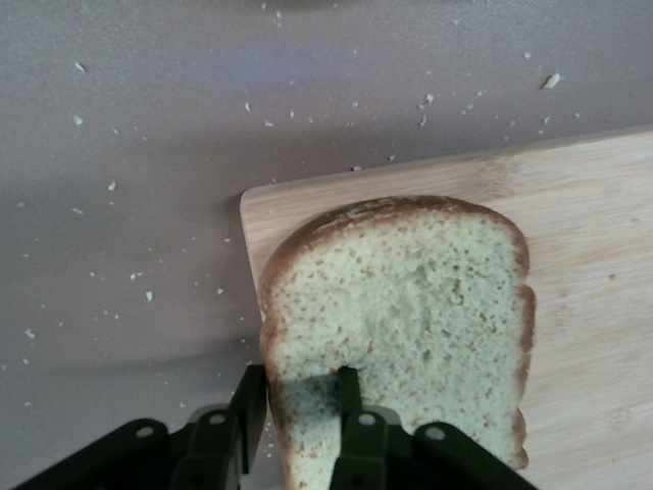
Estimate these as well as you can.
Point to the wooden cutting board, then give the depth in centimeters. Answer in JSON.
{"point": [592, 225], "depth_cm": 16.8}
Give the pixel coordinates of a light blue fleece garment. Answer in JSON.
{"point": null}
